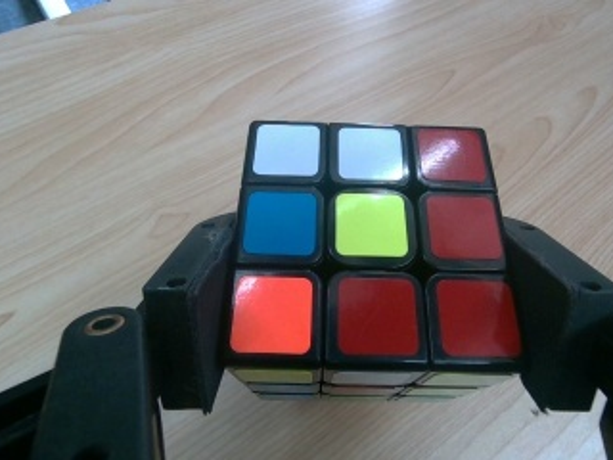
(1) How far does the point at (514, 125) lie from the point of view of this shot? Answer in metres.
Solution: Looking through the camera, the point at (514, 125) is about 0.242 m away.
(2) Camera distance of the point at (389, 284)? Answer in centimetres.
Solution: Seen from the camera, the point at (389, 284) lies at a depth of 8.5 cm.
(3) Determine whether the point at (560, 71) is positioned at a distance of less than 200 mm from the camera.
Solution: no
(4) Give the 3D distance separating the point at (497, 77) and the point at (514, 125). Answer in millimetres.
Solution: Measured in 3D, the distance from the point at (497, 77) to the point at (514, 125) is 42 mm.
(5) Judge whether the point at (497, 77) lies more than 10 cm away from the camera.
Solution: yes
